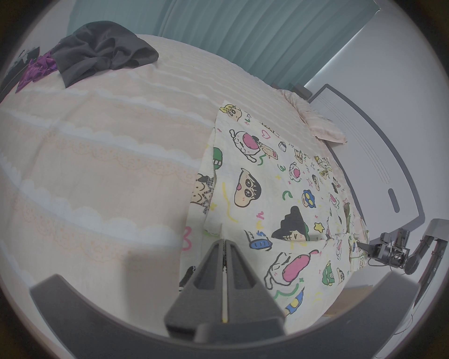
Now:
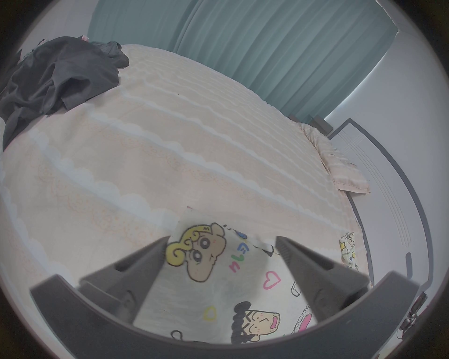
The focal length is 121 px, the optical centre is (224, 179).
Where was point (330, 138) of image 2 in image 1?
[309, 102]
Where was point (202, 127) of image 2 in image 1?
[215, 82]
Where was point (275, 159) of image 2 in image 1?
[258, 102]
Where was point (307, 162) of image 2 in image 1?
[284, 112]
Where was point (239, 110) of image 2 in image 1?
[230, 76]
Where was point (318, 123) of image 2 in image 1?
[299, 90]
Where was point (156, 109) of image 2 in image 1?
[188, 72]
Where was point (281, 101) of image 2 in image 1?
[263, 71]
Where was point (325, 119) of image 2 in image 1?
[305, 86]
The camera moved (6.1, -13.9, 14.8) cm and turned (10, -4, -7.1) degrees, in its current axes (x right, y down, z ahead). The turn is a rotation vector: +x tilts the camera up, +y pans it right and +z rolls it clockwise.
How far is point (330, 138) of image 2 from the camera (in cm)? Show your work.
Match in image 1: (309, 102)
Lens distortion: too large to triangulate
Depth ≈ 92.8 cm
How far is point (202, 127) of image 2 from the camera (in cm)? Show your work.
Match in image 1: (215, 82)
Lens distortion: too large to triangulate
Depth ≈ 18.5 cm
